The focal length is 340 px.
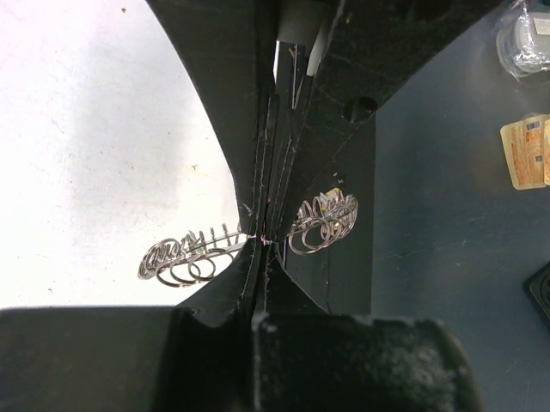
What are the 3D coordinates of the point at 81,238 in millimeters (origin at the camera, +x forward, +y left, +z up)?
(451, 258, -38)

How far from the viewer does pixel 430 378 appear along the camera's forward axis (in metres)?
0.029

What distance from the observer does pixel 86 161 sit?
463 millimetres

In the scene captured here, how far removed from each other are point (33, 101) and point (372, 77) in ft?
1.776

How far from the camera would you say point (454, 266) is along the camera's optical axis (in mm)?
533

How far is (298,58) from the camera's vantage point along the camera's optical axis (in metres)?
0.535

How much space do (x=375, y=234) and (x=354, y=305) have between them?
0.111m

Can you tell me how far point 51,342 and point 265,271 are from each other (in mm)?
77

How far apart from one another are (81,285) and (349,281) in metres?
0.371

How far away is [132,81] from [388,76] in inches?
19.86

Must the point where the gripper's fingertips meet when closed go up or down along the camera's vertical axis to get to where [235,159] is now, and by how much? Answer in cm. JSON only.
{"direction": "up", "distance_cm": 3.2}

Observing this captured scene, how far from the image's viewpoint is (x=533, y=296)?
1.774ft

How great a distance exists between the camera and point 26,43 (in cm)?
46.8

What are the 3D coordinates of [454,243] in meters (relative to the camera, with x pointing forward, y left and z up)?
(0.538, -0.290, -0.054)

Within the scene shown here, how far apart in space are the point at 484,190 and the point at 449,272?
0.502 feet

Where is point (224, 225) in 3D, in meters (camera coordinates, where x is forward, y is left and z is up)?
(0.479, 0.069, -0.022)

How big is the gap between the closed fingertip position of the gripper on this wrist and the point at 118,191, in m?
0.382

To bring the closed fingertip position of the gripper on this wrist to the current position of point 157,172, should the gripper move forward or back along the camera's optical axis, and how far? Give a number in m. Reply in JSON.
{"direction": "forward", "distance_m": 0.328}

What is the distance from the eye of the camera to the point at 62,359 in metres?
0.031

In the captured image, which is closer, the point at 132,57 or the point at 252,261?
the point at 252,261

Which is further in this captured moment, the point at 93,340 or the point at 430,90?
the point at 430,90

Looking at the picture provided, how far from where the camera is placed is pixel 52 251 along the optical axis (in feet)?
1.452

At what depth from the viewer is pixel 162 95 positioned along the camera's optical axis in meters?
0.491

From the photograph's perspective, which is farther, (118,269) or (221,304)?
(118,269)

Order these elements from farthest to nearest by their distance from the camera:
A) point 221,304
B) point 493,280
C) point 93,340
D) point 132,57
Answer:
point 493,280 → point 132,57 → point 221,304 → point 93,340

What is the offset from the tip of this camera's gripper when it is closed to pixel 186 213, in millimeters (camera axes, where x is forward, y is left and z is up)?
(327, 118, 12)

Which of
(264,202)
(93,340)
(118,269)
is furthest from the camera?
(118,269)
